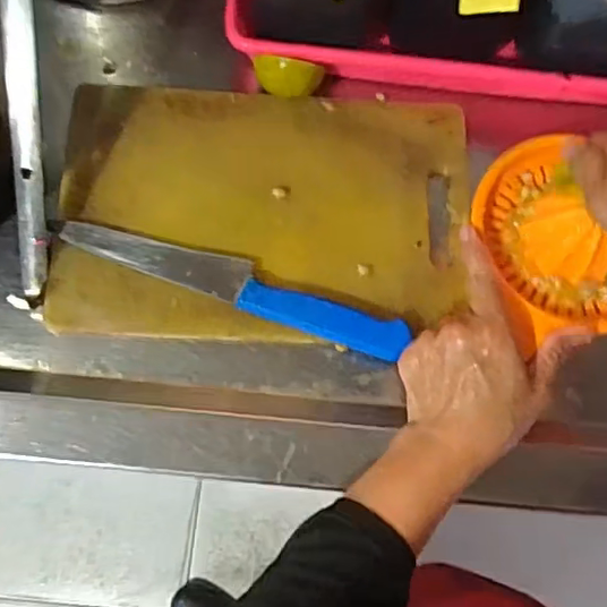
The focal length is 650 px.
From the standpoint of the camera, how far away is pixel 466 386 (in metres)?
0.38

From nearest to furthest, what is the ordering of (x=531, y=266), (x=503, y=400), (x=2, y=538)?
(x=503, y=400) < (x=531, y=266) < (x=2, y=538)

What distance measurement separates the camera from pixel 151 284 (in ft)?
1.45

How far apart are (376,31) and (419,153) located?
0.356 feet

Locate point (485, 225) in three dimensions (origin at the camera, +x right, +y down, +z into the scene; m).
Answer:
(0.123, -0.052, 0.436)

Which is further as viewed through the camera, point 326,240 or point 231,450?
point 326,240

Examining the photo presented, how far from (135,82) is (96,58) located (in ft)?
0.14

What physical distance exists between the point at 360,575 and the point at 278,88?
333mm

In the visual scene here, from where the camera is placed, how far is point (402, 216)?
467 mm

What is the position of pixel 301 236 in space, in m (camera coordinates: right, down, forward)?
(-0.001, -0.048, 0.457)

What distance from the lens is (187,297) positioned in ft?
1.45

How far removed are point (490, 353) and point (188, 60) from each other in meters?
0.33

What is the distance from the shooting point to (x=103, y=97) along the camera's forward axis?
0.48 meters

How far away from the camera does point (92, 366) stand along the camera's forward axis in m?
0.44

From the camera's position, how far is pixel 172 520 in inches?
48.39

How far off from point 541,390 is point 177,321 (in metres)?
0.24

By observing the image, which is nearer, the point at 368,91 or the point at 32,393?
the point at 32,393

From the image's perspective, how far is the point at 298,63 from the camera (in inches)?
18.16

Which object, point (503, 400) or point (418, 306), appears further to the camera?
point (418, 306)

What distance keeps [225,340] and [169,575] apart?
922mm

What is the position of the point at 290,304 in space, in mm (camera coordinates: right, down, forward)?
(-9, 0, 433)

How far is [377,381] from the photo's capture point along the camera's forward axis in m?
0.45

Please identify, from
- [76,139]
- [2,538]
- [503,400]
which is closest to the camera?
[503,400]
